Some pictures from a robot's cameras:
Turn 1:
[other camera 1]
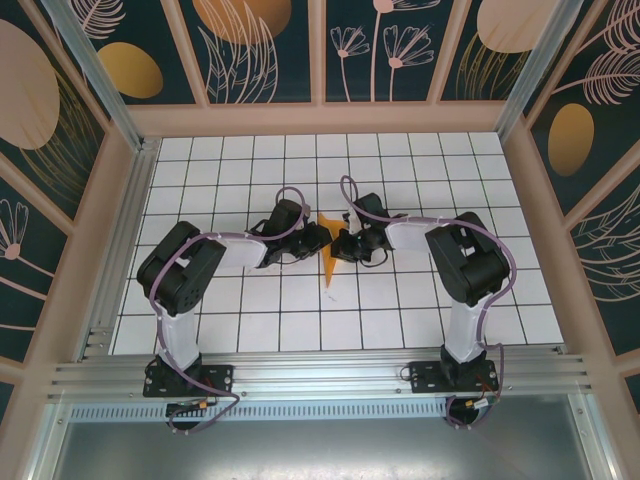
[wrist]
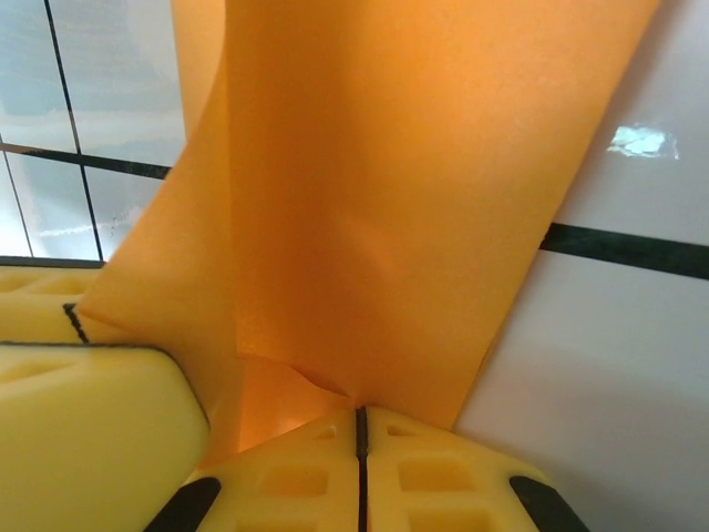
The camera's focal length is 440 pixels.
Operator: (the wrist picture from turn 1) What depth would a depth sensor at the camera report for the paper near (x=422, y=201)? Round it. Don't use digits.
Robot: Seven centimetres
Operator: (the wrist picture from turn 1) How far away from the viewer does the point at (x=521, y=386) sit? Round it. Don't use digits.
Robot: Seven centimetres
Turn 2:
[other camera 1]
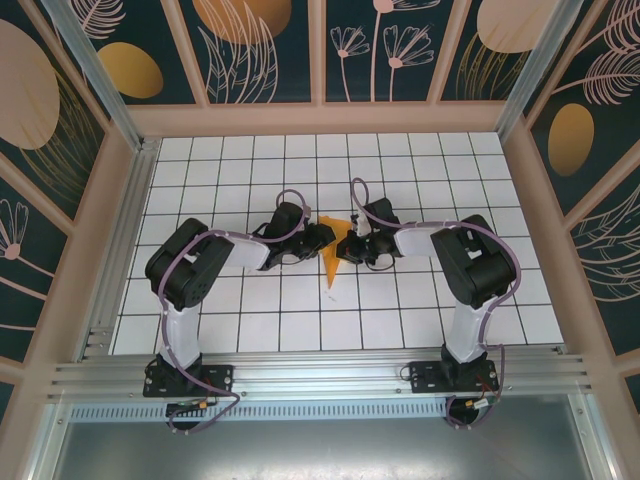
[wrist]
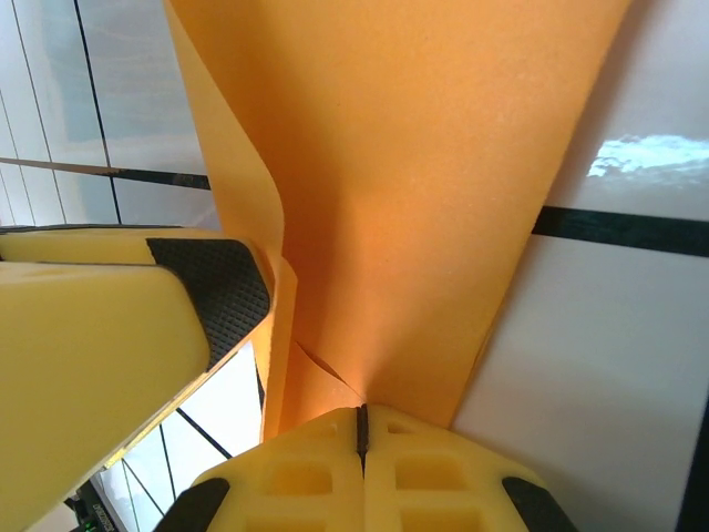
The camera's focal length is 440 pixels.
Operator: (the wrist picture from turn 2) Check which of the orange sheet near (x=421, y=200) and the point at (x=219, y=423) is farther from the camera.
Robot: The point at (x=219, y=423)
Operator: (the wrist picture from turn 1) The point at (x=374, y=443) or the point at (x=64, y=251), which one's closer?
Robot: The point at (x=374, y=443)
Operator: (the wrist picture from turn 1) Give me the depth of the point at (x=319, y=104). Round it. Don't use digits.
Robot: Seven centimetres
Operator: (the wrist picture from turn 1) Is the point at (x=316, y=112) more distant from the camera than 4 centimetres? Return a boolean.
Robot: True
